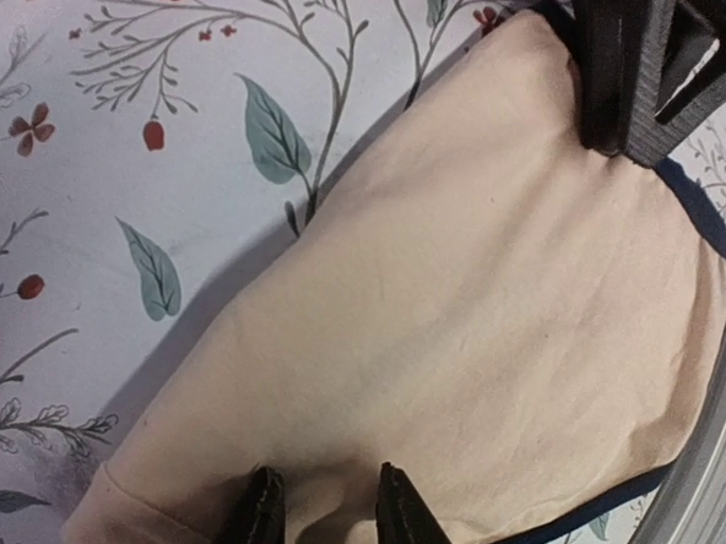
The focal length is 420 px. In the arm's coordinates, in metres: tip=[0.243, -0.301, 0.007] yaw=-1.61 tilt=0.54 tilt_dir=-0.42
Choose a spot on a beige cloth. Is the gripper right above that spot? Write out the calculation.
Beige cloth: pixel (489, 320)
Going straight down, the gripper lands at: (331, 485)
Gap right in the picture ≈ 0.043 m
Gap up in the picture ≈ 0.040 m
Picture right, in the arm's axes = (cos(yaw), sin(yaw)) = (cos(-1.61), sin(-1.61)) = (-0.039, -0.999)
Picture up, in the arm's axes = (-sin(yaw), cos(yaw)) = (0.999, -0.039)
Move = gap right × picture right + gap up × picture up = 0.043 × (-0.039, -0.999) + 0.040 × (0.999, -0.039) = (0.038, -0.045) m
Goal = tip + move = (0.243, -0.301) + (0.038, -0.045) = (0.281, -0.346) m
Distance to move = √(0.038² + (-0.045)²) = 0.059 m
Lined up (within 0.02 m)? 0.059 ≥ 0.02, so no
